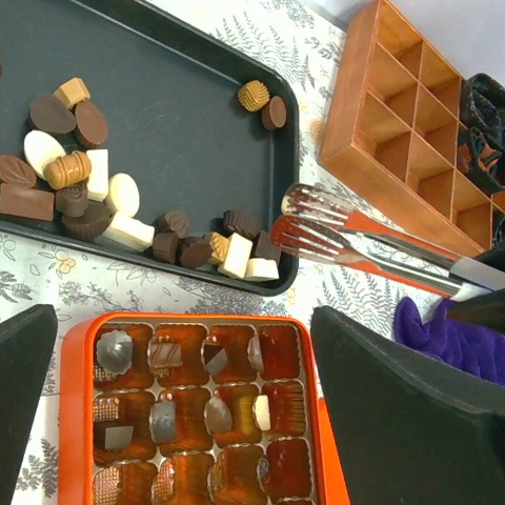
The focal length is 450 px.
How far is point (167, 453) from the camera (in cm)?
30.6
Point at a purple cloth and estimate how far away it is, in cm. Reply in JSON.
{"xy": [471, 347], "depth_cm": 52.5}
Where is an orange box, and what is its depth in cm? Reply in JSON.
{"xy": [285, 378], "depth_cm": 35.5}
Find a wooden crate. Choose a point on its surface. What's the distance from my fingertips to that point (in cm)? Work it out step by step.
Where the fingertips would meet: pixel (183, 314), depth ~ 14.9 cm
Wooden crate: pixel (409, 139), depth ~ 52.6 cm
Ahead = object depth - fingertip depth = 52.6 - 14.9 = 37.7 cm
Right of the fingertips ~ 25.9 cm
Down from the fingertips ~ -15.7 cm
Distance = sqrt(ahead**2 + right**2 + down**2) = sqrt(37.7**2 + 25.9**2 + (-15.7)**2) = 48.4 cm
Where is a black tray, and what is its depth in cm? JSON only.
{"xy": [199, 153], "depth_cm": 41.9}
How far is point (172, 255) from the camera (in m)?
0.353
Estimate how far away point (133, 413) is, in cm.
30.8
